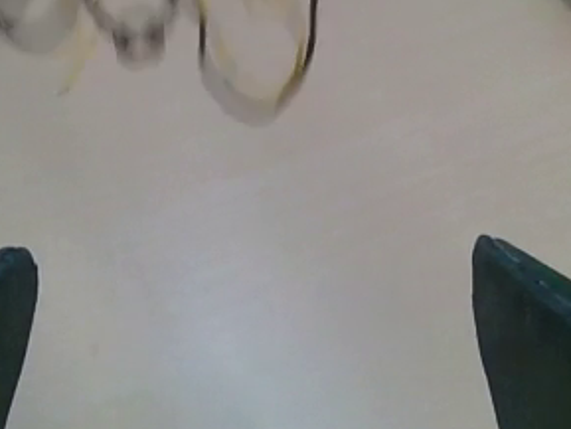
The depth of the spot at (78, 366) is 14.3 inches.
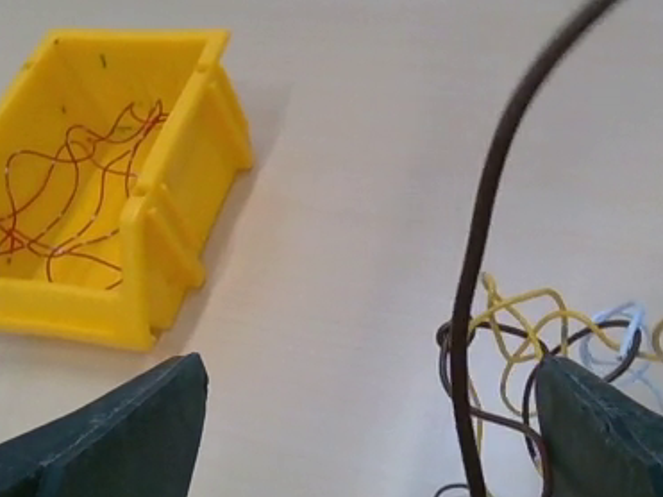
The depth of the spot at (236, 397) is 13.8 inches.
